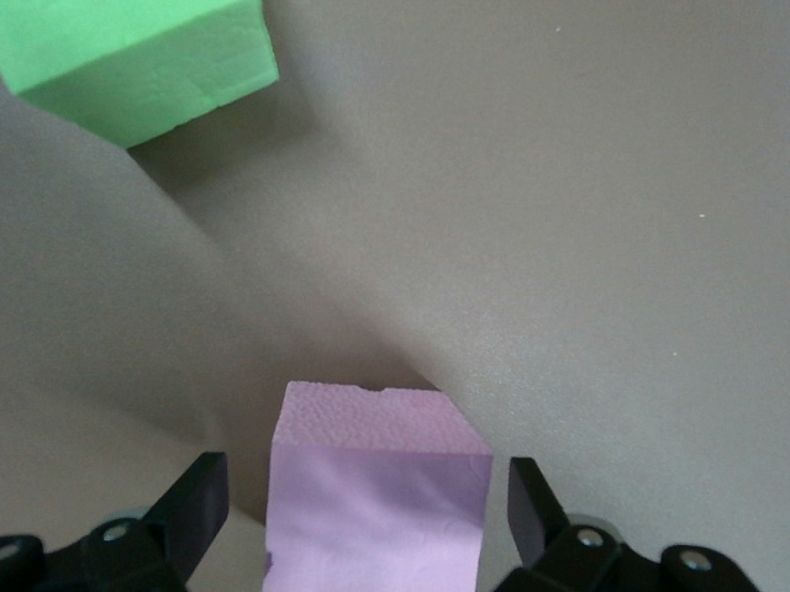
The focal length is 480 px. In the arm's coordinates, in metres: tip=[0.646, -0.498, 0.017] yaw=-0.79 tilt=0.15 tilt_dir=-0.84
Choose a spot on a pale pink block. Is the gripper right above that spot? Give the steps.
Pale pink block: pixel (379, 477)
Where the gripper would land: (368, 481)
Offset right in the picture ≈ 0.001 m
Offset up in the picture ≈ 0.021 m
Picture right, in the arm's axes = (cos(yaw), sin(yaw)) = (cos(-0.79), sin(-0.79)) = (0.704, -0.710)
Picture up, in the arm's axes = (-sin(yaw), cos(yaw)) = (0.710, 0.704)
Move = offset right * picture right + offset up * picture up = 0.001 * (0.704, -0.710) + 0.021 * (0.710, 0.704) = (0.016, 0.014) m
Goal = tip + move = (0.646, -0.498) + (0.016, 0.014) = (0.662, -0.484) m
Length of the move = sqrt(0.016^2 + 0.014^2) = 0.021 m
Lined up (within 0.02 m)? 0.021 >= 0.02, so no
